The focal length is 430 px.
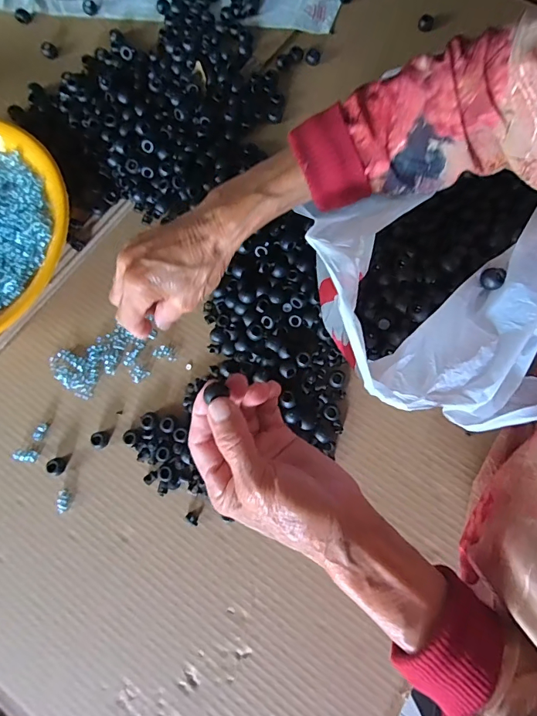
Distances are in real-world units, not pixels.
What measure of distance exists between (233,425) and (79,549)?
230 millimetres

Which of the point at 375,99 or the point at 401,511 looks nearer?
the point at 375,99

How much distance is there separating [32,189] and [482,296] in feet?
1.36

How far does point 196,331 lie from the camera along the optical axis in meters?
0.41

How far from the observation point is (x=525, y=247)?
30.1 centimetres

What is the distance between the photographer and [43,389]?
0.41 m

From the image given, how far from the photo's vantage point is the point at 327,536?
25.2cm

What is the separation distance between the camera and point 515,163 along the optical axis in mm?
282

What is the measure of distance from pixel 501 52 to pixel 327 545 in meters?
0.30

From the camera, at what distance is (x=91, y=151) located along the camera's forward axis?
0.42 meters

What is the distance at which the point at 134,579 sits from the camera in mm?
378

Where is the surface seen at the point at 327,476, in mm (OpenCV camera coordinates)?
(37, 73, 275)

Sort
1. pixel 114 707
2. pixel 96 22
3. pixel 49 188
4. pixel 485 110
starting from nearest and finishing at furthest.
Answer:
1. pixel 485 110
2. pixel 114 707
3. pixel 49 188
4. pixel 96 22

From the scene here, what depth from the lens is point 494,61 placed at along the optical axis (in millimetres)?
236

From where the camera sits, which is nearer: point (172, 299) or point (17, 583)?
point (172, 299)

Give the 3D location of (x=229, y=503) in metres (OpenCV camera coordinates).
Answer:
(-0.023, 0.087, 0.267)

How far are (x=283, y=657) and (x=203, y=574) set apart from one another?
0.09 meters

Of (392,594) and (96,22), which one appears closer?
(392,594)

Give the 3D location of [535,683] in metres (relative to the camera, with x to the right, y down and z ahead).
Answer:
(0.158, 0.190, 0.263)

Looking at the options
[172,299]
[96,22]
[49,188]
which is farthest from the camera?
[96,22]

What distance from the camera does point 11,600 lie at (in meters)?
0.38

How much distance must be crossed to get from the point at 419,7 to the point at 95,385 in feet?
1.77

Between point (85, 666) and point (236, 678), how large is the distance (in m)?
0.12
